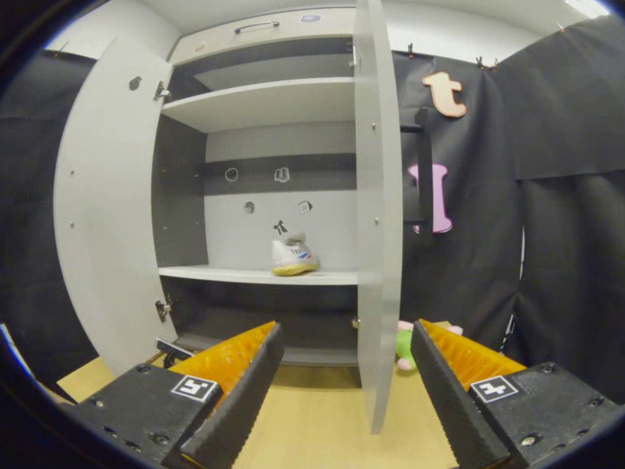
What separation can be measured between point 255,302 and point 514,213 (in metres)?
1.11

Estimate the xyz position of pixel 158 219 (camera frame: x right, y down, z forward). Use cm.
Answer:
(-38.1, -3.8, 53.6)

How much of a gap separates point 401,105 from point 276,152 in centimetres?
62.1

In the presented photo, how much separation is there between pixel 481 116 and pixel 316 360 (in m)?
1.23

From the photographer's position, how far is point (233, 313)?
71.5cm

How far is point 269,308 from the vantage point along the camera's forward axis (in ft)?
2.47

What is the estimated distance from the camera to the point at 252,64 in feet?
1.75

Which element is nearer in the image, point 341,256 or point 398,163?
point 398,163

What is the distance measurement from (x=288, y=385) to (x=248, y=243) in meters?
0.48

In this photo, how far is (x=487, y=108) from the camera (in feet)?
2.67

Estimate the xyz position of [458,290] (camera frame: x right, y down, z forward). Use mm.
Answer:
(617, 278, 921)

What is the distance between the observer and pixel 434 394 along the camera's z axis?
0.09m

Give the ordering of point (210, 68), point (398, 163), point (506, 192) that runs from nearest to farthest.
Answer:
point (398, 163), point (210, 68), point (506, 192)

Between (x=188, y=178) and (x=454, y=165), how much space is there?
0.98 metres

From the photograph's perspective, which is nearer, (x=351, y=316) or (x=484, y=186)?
(x=351, y=316)

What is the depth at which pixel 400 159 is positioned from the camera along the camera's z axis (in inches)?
7.31

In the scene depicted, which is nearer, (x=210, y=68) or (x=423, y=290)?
(x=210, y=68)

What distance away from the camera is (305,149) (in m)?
0.72

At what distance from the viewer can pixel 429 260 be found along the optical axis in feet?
3.08

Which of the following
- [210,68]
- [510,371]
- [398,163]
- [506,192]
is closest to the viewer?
[510,371]

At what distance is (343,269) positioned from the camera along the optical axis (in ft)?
2.25

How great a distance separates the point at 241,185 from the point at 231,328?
18.92 inches

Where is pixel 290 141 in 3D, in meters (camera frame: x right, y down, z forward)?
(-0.075, -0.322, 0.722)
